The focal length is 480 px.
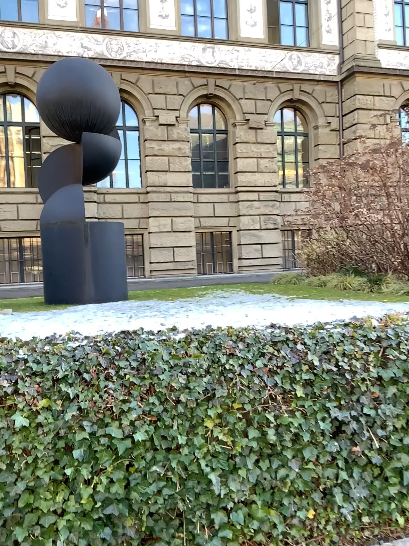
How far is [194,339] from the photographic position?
2799 millimetres

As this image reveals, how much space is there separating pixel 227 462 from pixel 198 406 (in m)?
0.33

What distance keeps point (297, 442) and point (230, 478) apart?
0.42m

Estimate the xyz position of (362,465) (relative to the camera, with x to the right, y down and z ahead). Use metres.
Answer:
(0.89, 1.08, 2.71)

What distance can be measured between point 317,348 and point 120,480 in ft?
4.45

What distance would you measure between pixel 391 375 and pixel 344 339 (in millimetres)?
342

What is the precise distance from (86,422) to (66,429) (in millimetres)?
96

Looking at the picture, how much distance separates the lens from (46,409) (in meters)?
2.28

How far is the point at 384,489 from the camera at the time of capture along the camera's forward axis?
8.93ft

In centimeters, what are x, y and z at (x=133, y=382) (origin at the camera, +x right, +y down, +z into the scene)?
(-36, 56, 246)

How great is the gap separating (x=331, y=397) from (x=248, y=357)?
0.53 meters

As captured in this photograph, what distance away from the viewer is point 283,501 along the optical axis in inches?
101

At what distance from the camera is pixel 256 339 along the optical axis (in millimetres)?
2897

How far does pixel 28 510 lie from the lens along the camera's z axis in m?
2.22

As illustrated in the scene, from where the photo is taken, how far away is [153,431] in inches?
94.6

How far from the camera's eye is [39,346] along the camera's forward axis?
8.55 feet

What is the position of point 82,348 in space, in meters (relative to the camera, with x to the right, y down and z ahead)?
(-0.69, 0.42, 2.67)

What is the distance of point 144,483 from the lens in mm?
2368
